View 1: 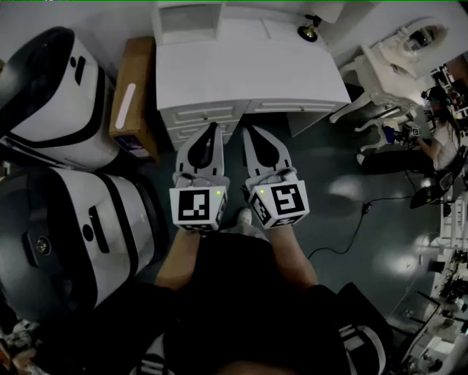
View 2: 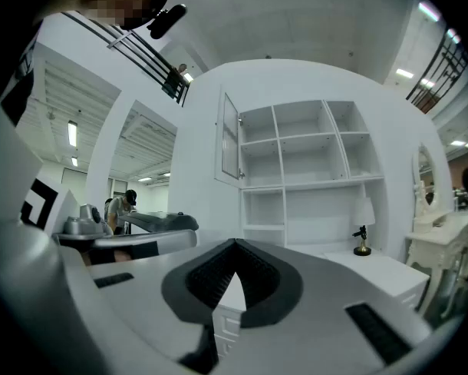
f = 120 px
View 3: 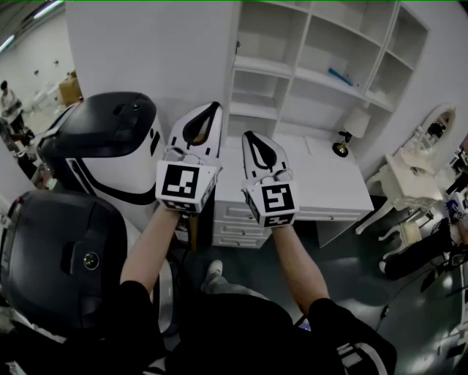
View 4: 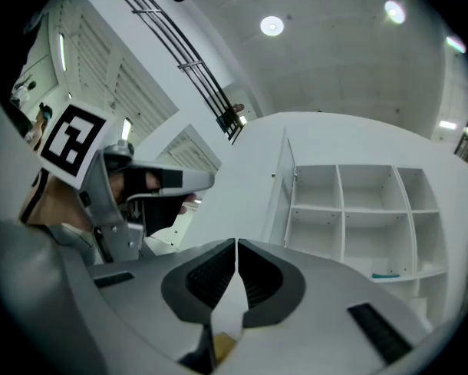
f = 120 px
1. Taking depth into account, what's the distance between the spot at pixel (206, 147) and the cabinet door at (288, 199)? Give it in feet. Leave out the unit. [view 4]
4.9
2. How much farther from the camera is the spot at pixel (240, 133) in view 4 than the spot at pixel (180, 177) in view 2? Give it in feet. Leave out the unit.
3.1
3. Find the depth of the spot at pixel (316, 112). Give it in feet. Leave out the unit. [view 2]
2.5
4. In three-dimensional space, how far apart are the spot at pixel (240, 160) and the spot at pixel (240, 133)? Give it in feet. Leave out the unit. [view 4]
3.5
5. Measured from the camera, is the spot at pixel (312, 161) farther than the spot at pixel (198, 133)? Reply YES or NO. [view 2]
NO
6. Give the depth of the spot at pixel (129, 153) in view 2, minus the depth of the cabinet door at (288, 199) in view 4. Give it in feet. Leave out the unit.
7.3
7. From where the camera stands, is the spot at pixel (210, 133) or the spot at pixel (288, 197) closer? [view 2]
spot at pixel (288, 197)
